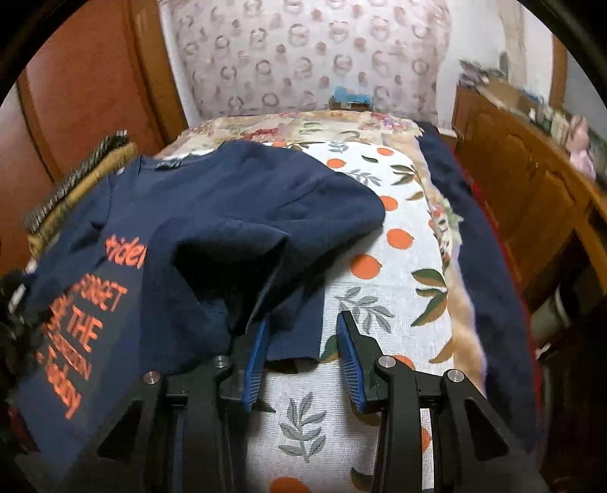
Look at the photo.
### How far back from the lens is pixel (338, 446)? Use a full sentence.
Pixel (338, 446) sits 2.8 inches from the camera.

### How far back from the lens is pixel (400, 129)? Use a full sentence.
Pixel (400, 129) sits 35.6 inches from the camera.

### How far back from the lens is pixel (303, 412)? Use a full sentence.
Pixel (303, 412) sits 3.3 inches from the camera.

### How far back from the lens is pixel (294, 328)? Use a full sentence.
Pixel (294, 328) sits 4.1 inches from the camera.

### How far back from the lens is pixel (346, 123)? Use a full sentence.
Pixel (346, 123) sits 37.9 inches from the camera.

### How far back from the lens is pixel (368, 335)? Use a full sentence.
Pixel (368, 335) sits 4.0 inches from the camera.

